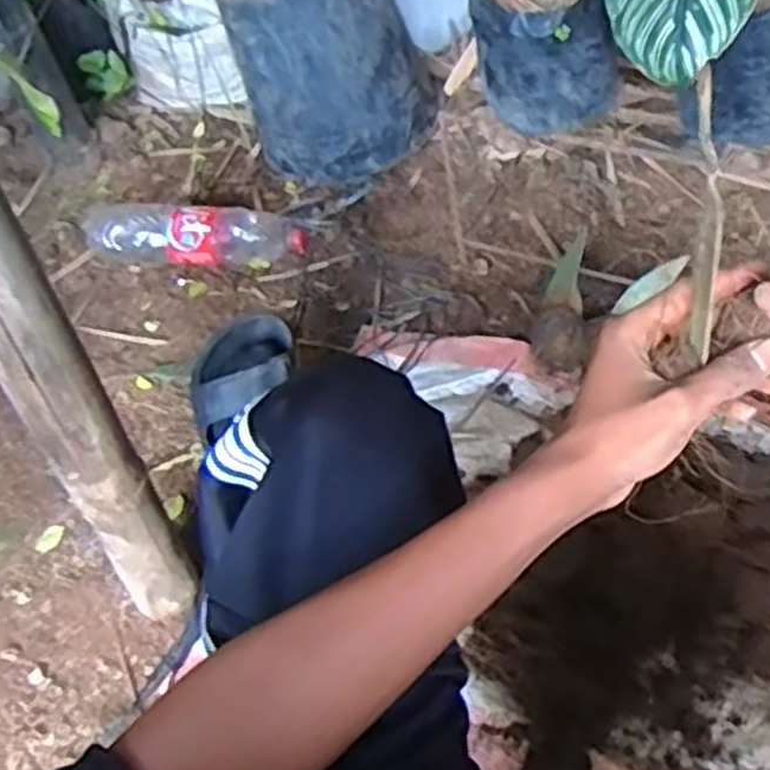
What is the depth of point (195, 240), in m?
1.337
